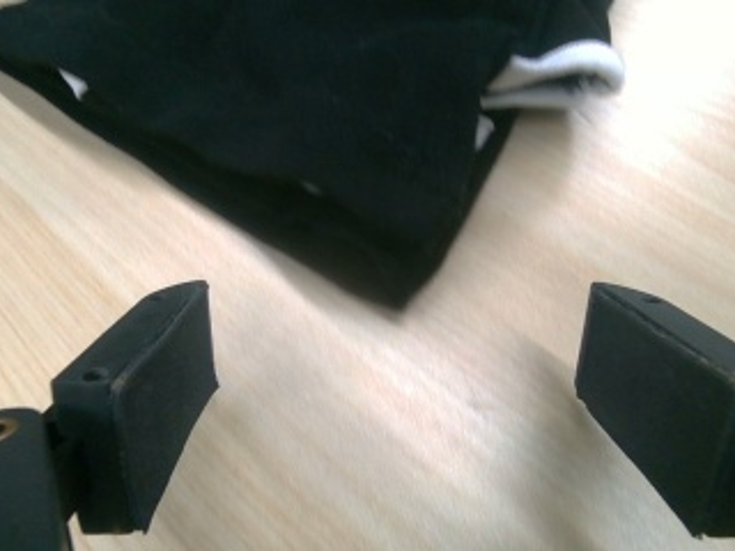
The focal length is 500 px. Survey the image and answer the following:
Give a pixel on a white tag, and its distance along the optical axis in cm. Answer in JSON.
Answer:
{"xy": [561, 67], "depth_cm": 13.6}

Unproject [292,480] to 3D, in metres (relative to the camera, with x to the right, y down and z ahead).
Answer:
(-0.016, 0.043, 0.105)

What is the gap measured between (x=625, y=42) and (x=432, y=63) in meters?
0.09

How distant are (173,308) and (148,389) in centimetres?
1.6

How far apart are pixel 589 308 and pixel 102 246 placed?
0.395 feet

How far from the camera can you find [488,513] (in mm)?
102

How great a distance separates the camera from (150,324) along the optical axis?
0.243 feet

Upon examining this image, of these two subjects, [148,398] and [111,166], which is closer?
[148,398]

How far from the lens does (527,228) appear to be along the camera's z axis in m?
0.14

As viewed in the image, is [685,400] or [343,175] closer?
[685,400]

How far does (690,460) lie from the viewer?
69 mm

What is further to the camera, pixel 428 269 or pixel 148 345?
pixel 428 269

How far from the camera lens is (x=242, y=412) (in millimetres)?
112

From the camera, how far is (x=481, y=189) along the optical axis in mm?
142

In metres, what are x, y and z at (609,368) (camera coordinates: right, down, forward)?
(0.040, 0.016, 0.085)

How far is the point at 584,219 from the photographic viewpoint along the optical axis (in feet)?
0.45

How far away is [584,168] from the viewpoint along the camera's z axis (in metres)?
0.15

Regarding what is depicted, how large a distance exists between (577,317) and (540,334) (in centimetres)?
1.1
